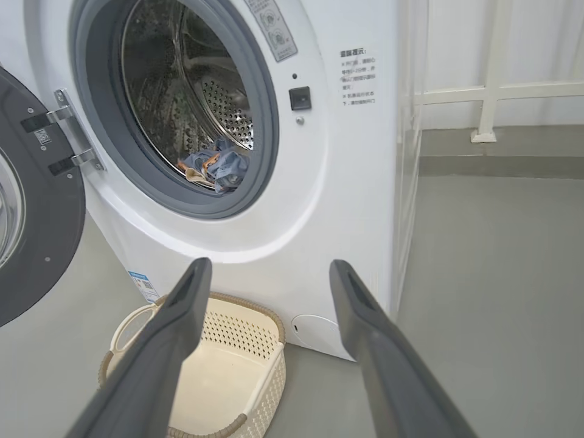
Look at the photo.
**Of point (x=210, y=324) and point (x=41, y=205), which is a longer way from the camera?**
point (x=210, y=324)

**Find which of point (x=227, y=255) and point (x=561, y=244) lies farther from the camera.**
point (x=561, y=244)

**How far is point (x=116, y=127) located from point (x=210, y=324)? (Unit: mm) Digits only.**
392

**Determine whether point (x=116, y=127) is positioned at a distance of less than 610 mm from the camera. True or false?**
true

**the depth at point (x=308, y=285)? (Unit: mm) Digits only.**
430

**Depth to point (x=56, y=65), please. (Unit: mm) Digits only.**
385

